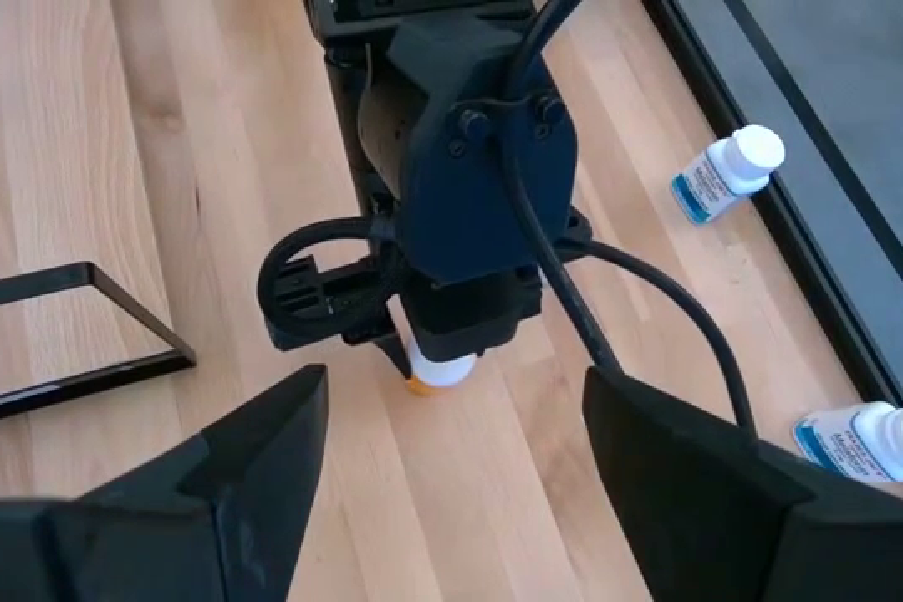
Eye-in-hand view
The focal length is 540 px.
- the white cap at pixel [756, 153] span across (centimetres): 4.4
- grip width for the white bottle at pixel [726, 174] (centimetres): 5.1
